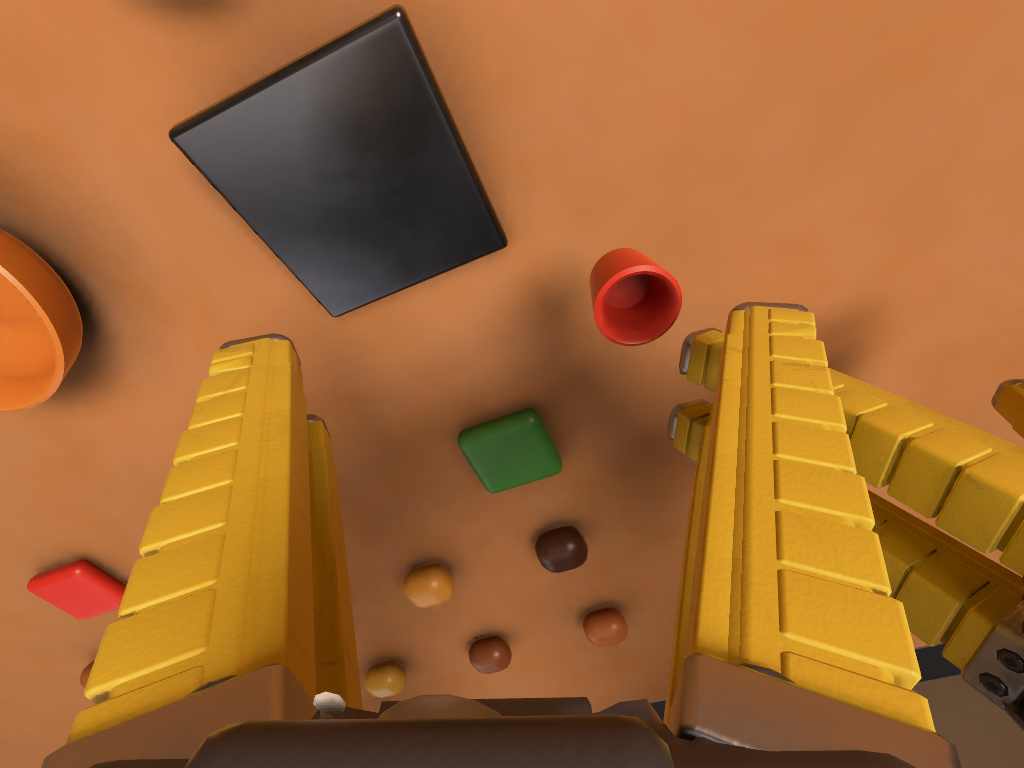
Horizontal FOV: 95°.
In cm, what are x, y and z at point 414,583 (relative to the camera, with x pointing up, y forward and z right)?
(-15.1, 35.6, -7.4)

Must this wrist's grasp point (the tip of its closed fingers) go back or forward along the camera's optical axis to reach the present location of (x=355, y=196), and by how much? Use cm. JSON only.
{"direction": "forward", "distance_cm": 5.2}

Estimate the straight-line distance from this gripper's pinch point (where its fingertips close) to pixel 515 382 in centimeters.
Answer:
13.1

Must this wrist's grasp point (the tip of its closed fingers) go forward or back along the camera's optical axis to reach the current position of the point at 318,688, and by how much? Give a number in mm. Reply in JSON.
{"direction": "back", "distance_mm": 62}

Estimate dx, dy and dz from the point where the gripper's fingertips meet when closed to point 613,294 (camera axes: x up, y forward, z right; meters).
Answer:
(0.032, 0.031, 0.039)

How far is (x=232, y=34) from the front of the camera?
18.2cm

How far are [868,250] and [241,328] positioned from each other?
32.8 centimetres

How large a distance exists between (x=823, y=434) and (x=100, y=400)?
35.4 centimetres

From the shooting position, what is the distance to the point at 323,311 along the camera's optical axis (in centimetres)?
24.9

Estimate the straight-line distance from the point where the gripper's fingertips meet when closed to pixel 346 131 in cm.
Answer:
11.9

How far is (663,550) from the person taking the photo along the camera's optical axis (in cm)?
37.4

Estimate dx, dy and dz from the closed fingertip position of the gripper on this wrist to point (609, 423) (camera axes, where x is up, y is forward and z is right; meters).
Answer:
(-0.027, 0.151, 0.062)

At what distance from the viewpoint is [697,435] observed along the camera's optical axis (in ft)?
0.560

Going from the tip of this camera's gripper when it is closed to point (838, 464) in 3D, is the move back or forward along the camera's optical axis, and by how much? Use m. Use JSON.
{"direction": "back", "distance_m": 0.069}

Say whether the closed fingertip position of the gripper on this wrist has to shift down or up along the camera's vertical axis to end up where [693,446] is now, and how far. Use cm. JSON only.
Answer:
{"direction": "down", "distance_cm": 2.5}

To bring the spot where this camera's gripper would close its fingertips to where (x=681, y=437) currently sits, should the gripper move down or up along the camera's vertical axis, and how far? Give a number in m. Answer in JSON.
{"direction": "down", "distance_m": 0.022}

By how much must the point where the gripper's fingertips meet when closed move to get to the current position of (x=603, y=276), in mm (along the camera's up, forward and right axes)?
(35, 14, 32)

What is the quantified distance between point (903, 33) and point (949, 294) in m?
0.138

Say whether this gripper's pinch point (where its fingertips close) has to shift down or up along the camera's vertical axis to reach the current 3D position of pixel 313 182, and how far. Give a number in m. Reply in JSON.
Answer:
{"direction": "up", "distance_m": 0.081}

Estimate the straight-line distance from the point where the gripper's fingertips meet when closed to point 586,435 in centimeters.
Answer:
16.8
